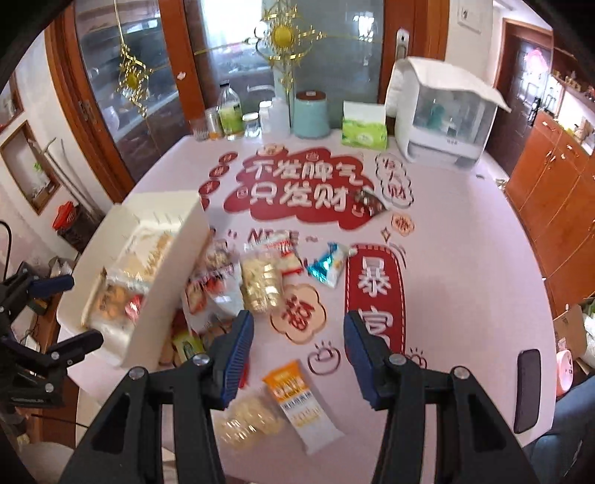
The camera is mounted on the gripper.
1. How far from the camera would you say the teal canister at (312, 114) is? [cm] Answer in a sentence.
The camera is 54.4 centimeters from the teal canister at (312, 114).
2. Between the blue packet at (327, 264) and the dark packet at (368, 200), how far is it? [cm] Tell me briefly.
Somewhere around 17.5 centimeters.
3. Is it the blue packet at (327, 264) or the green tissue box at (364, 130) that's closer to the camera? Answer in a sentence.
The closer one is the blue packet.
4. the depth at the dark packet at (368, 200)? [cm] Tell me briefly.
Around 42.5 centimeters.
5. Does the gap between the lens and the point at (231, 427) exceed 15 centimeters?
Yep
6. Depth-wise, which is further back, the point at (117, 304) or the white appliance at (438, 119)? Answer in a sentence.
I think the white appliance at (438, 119).
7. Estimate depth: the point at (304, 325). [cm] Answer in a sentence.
Its depth is about 31.1 centimeters.
